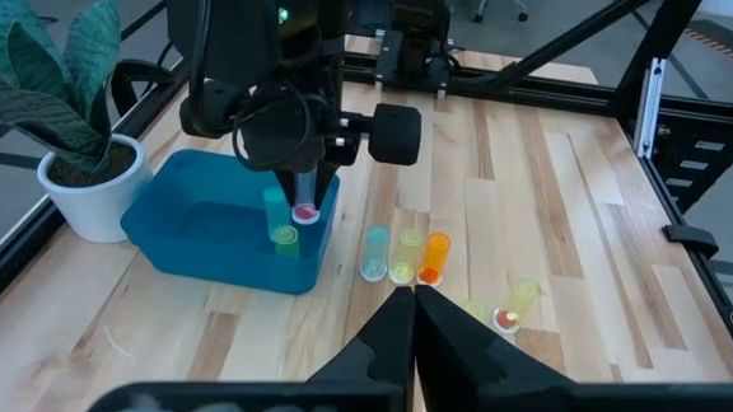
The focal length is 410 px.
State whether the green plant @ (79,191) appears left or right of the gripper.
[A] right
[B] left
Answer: B
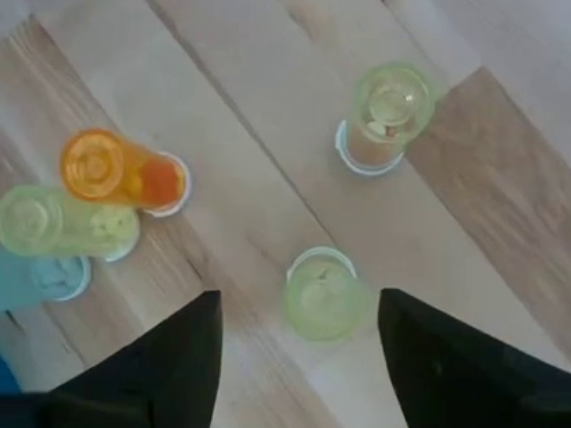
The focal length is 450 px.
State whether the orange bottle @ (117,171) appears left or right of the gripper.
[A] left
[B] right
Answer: A
